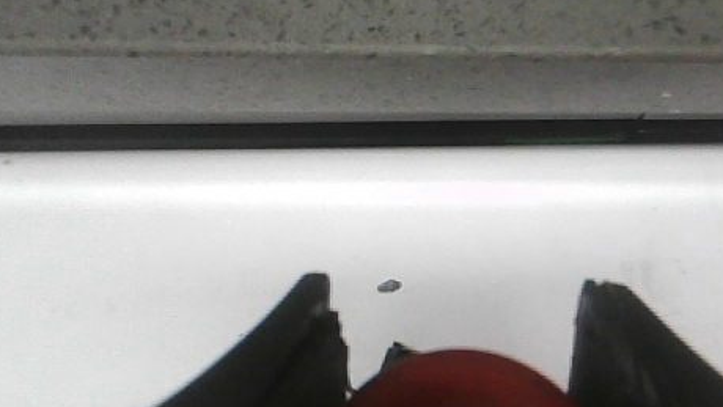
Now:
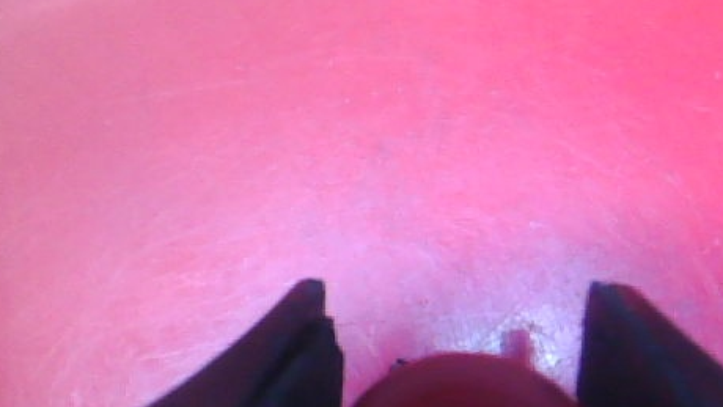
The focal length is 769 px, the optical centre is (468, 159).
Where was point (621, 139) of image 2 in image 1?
out of view
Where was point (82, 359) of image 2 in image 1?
out of view
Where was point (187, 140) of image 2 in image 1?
out of view
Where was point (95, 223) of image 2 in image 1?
out of view
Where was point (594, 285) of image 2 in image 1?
on the gripper
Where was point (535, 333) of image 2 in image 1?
out of view
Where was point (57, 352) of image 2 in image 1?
out of view
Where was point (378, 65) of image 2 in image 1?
out of view
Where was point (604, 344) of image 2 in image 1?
on the gripper
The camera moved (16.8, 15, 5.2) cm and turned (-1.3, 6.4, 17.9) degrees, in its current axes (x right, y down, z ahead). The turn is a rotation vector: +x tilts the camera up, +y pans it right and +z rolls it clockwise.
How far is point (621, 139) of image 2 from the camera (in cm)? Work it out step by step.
In image 1: out of view, so can't triangulate
Estimated depth: about 19.1 cm
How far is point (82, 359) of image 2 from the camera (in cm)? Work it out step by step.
In image 1: out of view, so can't triangulate
Estimated depth: about 16.8 cm
